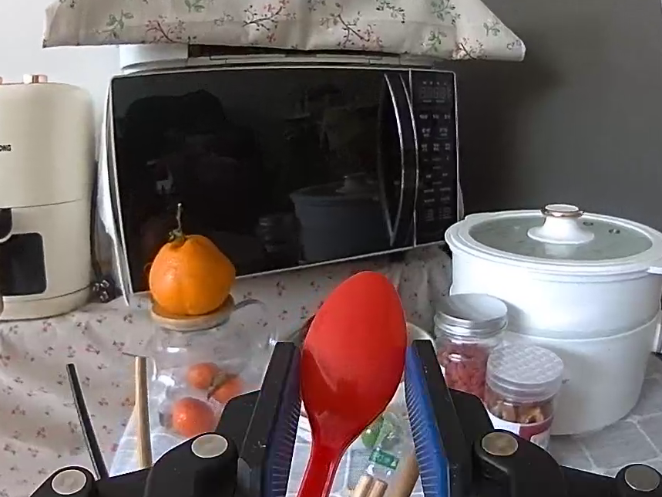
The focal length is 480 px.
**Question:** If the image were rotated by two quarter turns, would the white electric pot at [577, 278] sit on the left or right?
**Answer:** Left.

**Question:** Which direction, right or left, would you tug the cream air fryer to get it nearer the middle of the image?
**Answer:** Right.

